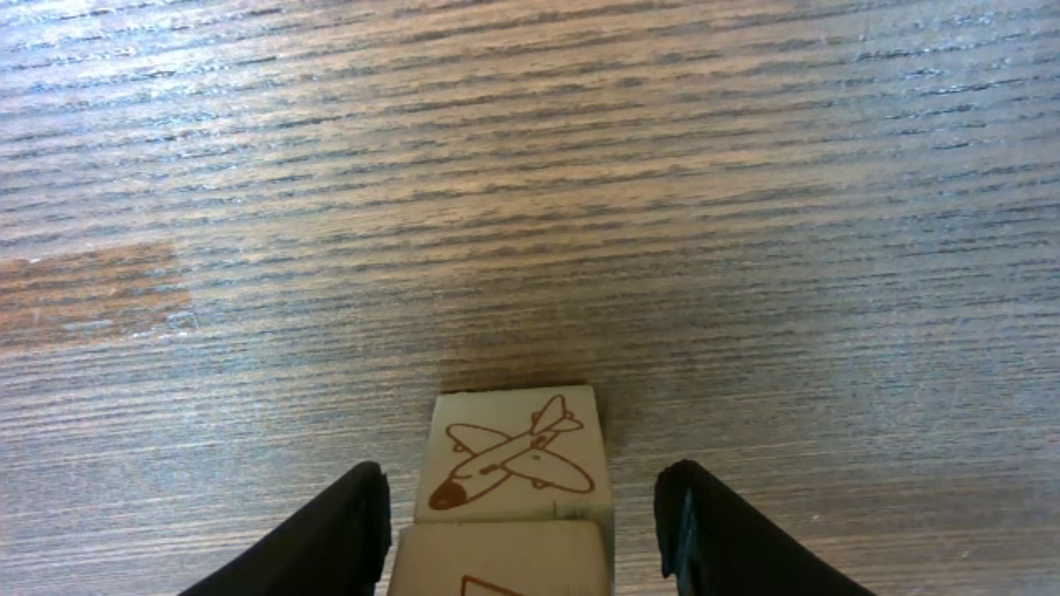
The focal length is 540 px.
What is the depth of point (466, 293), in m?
0.096
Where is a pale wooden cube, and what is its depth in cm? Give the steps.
Pixel: (520, 557)
Endpoints: (396, 558), (605, 558)
Size in pixels = 605 − 396 = 209 px
Actual size ≈ 2.9 cm
Depth = focal length × actual size / size in pixels = 540 × 2.9 / 209 = 7.5 cm
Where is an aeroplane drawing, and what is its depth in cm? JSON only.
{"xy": [509, 456], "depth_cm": 8.9}
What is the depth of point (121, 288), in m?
0.094
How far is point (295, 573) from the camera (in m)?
0.060
